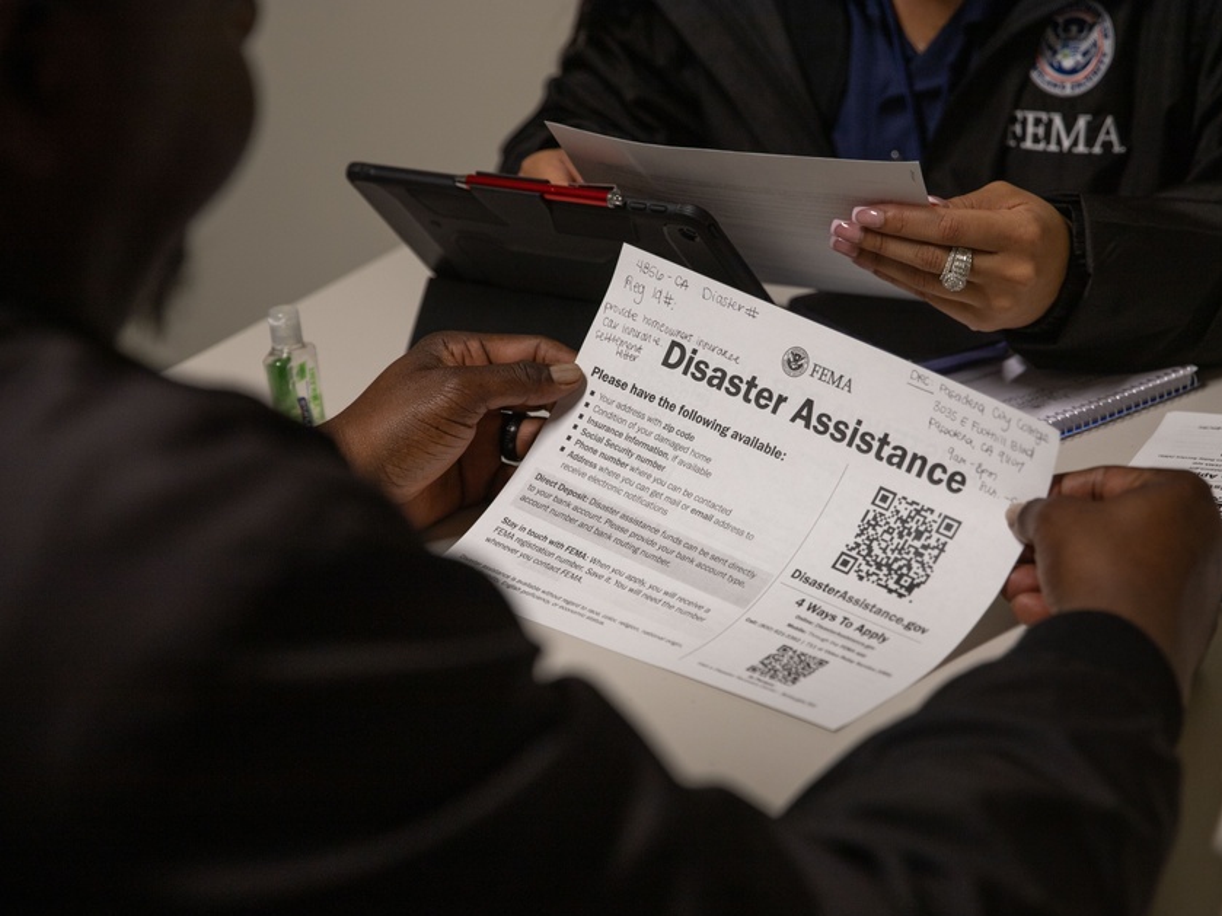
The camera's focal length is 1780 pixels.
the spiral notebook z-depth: 1.273 meters
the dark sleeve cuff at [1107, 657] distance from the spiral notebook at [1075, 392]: 0.424 meters
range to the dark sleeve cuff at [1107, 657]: 0.881 meters
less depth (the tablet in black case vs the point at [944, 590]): The point at [944, 590]
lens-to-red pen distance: 1.191 meters
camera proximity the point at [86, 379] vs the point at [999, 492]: The point at [86, 379]
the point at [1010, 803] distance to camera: 0.819 meters
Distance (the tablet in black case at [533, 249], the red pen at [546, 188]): 0.103 meters
